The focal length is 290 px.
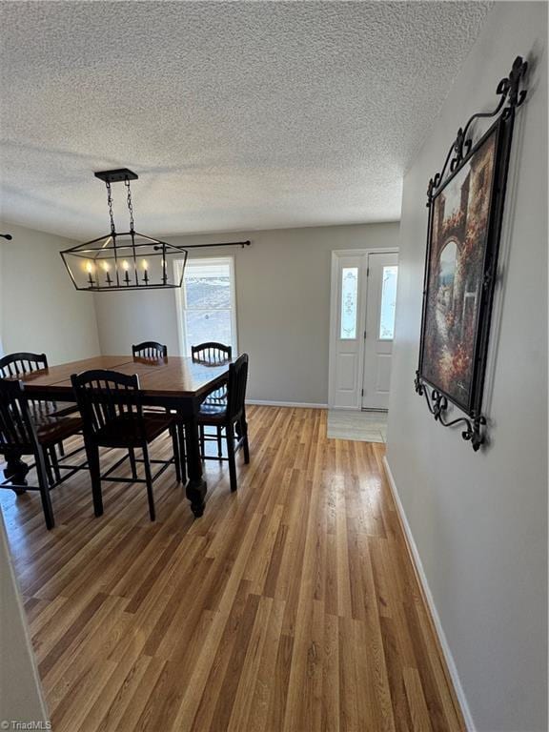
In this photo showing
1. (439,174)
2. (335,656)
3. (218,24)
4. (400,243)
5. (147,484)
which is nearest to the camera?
(218,24)

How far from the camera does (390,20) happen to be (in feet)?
3.34

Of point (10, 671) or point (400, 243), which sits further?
point (400, 243)

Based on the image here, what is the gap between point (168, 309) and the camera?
4.42m

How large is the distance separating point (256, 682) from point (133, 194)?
335cm

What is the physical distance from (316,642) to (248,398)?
10.9 feet

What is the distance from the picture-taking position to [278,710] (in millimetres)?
1060

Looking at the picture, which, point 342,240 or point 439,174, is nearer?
point 439,174

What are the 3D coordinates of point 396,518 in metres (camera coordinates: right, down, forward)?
(0.85, 1.06, 2.01)

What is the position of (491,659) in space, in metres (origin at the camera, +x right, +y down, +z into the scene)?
(0.66, 0.89, 0.89)

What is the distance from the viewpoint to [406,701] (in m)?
1.08

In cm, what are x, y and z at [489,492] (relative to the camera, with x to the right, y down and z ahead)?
(69, 41, 94)

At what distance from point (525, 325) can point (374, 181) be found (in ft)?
7.03

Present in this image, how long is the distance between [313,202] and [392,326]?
6.13 ft

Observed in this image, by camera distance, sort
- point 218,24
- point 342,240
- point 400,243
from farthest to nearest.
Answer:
point 342,240, point 400,243, point 218,24

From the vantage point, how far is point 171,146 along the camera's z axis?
1.82m

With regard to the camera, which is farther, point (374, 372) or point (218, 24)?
point (374, 372)

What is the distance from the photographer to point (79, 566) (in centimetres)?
165

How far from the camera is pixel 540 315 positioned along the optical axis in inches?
28.3

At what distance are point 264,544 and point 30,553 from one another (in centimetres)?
140

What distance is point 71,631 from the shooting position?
51.9 inches

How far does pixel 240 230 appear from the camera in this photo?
393cm

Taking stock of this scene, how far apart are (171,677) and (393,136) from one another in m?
2.91
